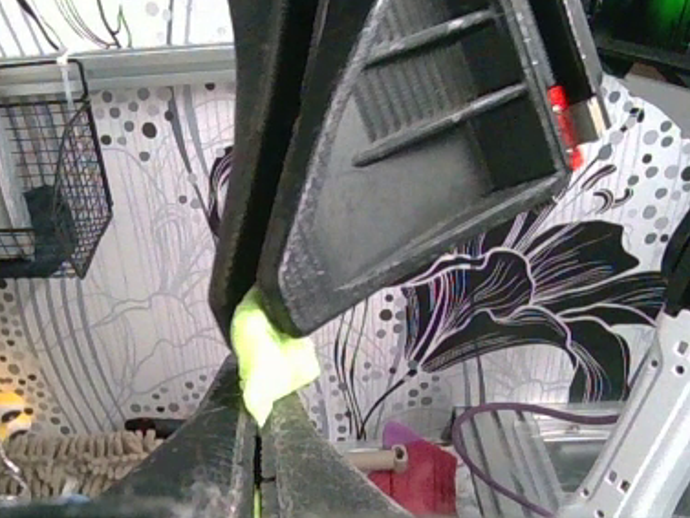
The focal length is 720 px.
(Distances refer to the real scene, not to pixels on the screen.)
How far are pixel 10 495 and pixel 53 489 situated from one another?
0.146 feet

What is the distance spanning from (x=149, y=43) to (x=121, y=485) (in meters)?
0.645

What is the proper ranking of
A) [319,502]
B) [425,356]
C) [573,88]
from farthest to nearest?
[425,356], [573,88], [319,502]

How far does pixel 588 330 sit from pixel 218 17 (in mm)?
540

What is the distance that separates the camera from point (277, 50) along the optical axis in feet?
0.441

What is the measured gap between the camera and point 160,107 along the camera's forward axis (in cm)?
69.4

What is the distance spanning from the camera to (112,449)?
0.756 metres

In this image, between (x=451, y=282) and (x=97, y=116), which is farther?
(x=451, y=282)

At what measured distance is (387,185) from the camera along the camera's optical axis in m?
0.135

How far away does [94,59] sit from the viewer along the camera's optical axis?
0.651 metres

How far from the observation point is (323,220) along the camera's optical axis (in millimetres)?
127

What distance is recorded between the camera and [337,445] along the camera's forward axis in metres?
0.921

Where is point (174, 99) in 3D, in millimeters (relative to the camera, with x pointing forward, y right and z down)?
(692, -167, -155)

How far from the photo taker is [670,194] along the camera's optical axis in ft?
2.539

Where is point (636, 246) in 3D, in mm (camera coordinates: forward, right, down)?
(803, 310, -12)

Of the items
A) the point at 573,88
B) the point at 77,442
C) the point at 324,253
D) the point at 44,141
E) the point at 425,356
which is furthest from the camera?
the point at 425,356

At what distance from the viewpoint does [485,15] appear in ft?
0.464

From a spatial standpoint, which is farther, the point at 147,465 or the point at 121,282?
the point at 121,282

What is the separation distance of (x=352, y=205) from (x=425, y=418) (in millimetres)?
822

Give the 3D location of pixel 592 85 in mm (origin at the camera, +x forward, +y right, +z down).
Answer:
(159, 52, -37)

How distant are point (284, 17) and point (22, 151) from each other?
2.054ft

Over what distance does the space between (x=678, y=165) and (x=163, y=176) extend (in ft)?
1.707

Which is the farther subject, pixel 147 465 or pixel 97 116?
pixel 97 116
